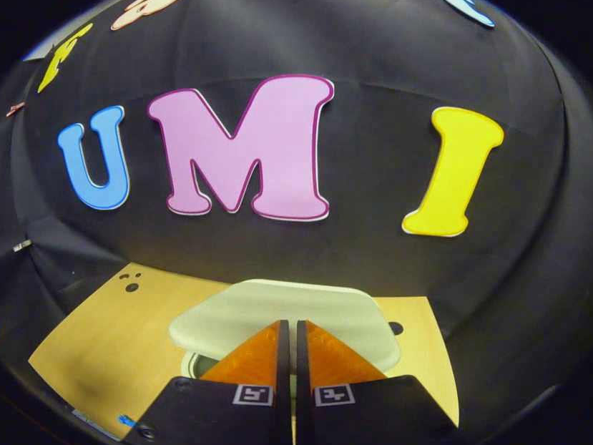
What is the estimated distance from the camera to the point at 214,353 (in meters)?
0.124

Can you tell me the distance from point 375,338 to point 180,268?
67.3cm

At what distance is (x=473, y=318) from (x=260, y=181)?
76.1 cm

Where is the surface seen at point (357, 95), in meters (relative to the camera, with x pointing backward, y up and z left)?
(-0.295, 0.221, -0.094)

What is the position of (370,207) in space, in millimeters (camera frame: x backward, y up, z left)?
(-402, 30, -133)

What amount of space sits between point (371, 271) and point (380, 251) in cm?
7.8

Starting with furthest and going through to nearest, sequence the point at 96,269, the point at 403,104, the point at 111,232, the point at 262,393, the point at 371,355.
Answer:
the point at 96,269, the point at 111,232, the point at 403,104, the point at 371,355, the point at 262,393

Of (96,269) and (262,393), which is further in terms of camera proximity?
(96,269)

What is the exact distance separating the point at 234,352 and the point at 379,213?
14.63 inches

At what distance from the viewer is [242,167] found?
383 millimetres

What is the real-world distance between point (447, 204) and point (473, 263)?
0.244 meters

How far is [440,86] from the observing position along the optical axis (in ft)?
0.831

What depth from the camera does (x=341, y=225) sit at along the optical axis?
437 mm

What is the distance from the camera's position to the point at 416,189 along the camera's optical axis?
36.4 centimetres

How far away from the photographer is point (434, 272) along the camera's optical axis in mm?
494

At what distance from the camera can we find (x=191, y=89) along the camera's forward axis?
0.308 metres

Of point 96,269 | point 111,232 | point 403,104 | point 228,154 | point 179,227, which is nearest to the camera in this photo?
point 403,104

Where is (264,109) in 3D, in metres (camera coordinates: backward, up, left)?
(-0.323, 0.204, 0.050)

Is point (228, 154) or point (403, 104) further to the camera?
point (228, 154)

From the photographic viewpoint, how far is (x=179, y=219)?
483 millimetres

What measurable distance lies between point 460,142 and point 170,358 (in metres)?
0.775

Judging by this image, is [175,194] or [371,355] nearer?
[371,355]

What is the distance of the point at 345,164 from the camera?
0.361 meters
